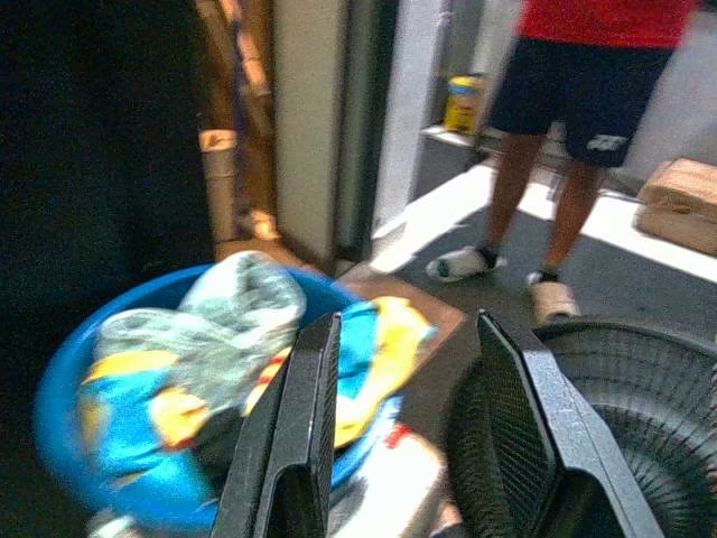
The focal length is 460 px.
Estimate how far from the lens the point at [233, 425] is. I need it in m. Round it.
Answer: 0.39 m
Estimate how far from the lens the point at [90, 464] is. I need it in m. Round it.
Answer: 0.38 m
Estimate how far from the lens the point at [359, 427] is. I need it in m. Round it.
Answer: 0.39 m
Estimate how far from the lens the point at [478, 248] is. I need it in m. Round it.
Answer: 1.51 m
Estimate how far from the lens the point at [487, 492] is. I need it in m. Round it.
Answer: 0.46 m
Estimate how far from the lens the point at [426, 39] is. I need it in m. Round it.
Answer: 1.28 m
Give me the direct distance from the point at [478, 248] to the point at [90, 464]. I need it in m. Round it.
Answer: 1.32 m
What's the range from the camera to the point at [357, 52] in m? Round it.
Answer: 1.14 m
